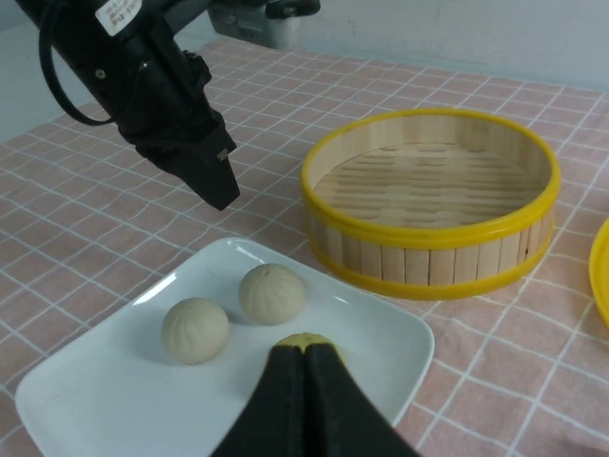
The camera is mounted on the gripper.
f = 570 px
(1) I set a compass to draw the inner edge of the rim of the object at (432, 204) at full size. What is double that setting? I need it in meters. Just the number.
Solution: 0.213
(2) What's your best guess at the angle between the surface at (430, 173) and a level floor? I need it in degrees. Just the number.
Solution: 2
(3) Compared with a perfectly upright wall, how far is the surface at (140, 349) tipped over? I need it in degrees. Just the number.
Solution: 83
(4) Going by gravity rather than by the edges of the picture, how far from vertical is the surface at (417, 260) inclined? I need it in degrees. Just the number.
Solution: 1
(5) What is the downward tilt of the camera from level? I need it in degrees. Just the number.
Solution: 35
